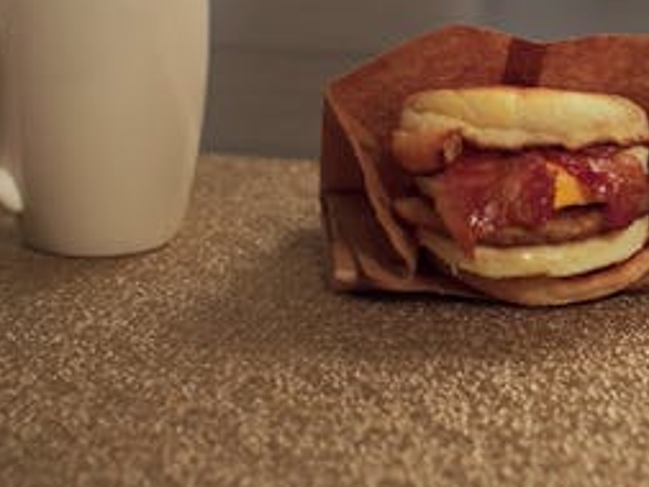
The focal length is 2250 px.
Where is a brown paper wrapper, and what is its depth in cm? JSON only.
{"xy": [522, 62], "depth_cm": 79.5}
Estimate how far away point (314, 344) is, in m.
0.72
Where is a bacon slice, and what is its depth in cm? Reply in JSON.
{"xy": [529, 190], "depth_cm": 73.3}
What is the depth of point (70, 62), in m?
0.78
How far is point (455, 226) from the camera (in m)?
0.73
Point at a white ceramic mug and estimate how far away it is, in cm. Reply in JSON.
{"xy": [80, 88], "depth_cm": 78.8}
